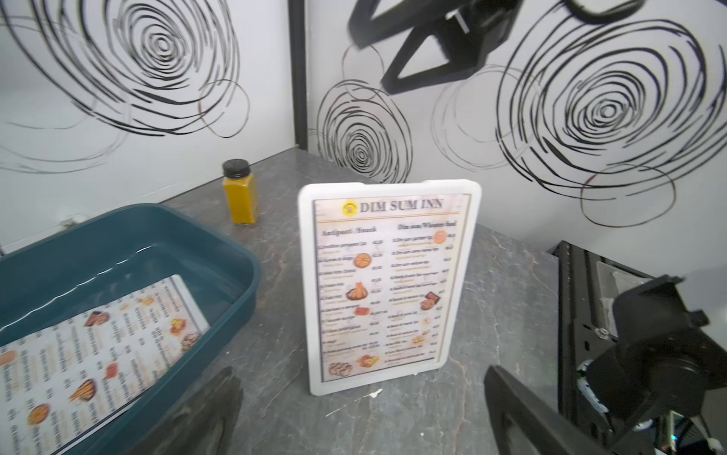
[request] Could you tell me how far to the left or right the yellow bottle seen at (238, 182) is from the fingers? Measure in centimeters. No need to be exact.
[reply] left 21 cm
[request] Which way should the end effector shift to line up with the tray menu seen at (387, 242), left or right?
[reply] right
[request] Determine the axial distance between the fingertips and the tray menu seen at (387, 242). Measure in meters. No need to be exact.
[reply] approx. 0.14 m
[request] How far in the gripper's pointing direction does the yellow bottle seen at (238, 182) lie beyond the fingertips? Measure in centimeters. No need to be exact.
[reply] approx. 35 cm
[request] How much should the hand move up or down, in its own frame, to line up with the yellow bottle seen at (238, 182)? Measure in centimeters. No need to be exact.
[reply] down 4 cm
